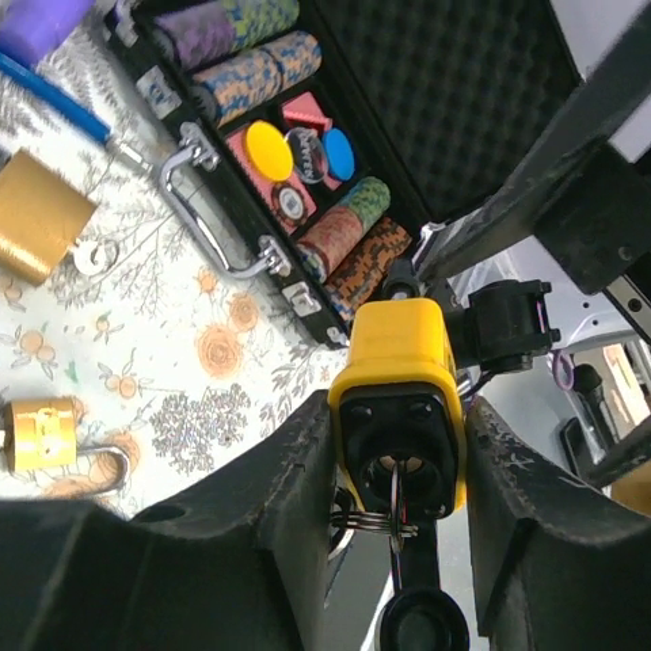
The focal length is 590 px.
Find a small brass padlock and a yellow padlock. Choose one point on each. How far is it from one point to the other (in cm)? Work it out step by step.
Small brass padlock: pixel (23, 220), depth ≈ 32.0 cm
Yellow padlock: pixel (44, 433), depth ≈ 31.0 cm
Difference in the image plane ≈ 11.8 cm
Depth difference = 32.0 − 31.0 = 1.0 cm
Total distance = √(difference in the image plane² + depth difference²) = √(11.8² + 1.0²) = 11.8 cm
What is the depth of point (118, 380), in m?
0.363
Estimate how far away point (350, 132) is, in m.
0.591
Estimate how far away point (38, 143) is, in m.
0.355
